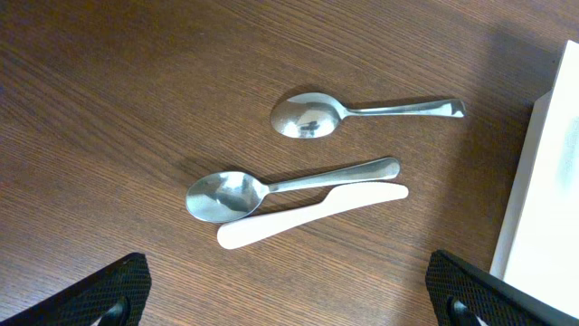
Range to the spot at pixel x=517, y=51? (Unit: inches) The depth is 12 in.
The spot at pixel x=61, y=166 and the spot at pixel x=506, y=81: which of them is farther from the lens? I think the spot at pixel x=506, y=81.
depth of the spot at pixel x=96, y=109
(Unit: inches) Its depth is about 10 in.
